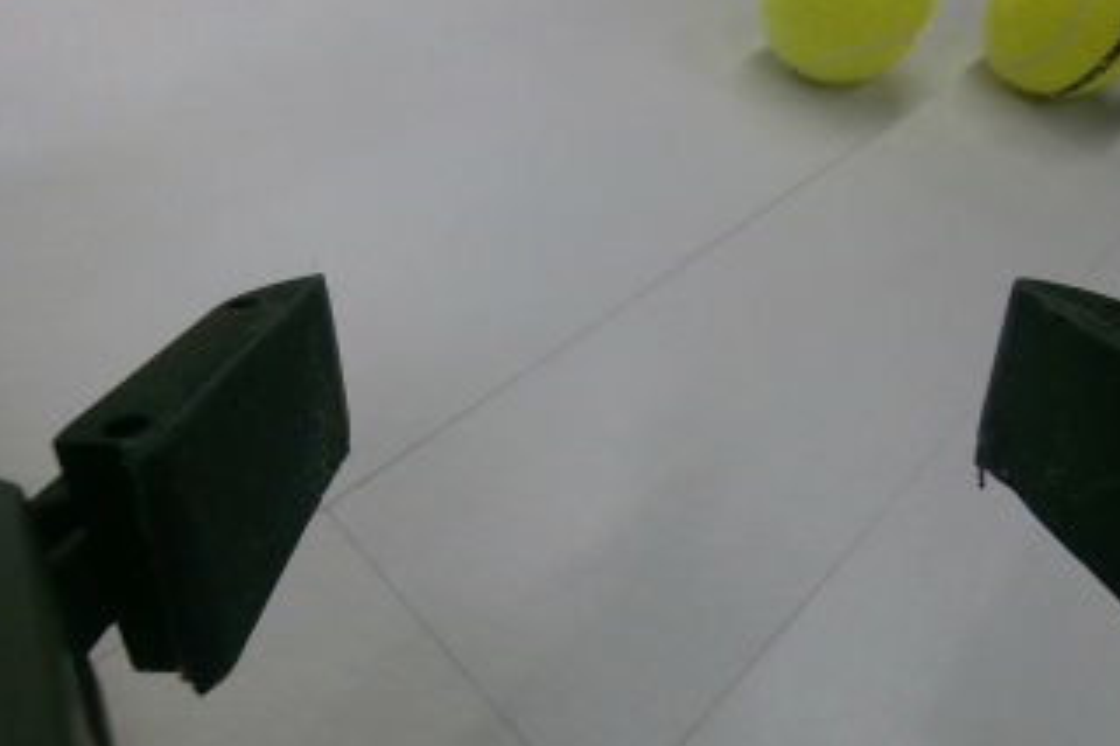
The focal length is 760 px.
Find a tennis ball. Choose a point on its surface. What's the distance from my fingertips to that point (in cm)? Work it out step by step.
Where the fingertips would meet: pixel (649, 348), depth ≈ 10.8 cm
Tennis ball: pixel (845, 8), depth ≈ 27.1 cm
Ahead = object depth − fingertip depth = 27.1 − 10.8 = 16.3 cm
Right of the fingertips ≈ 7.8 cm
Down from the fingertips ≈ -12.9 cm
Total distance = √(ahead² + right² + down²) = √(16.3² + 7.8² + (-12.9)²) = 22.2 cm
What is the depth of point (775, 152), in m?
0.282
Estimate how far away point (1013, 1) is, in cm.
29.2
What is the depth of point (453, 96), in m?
0.287
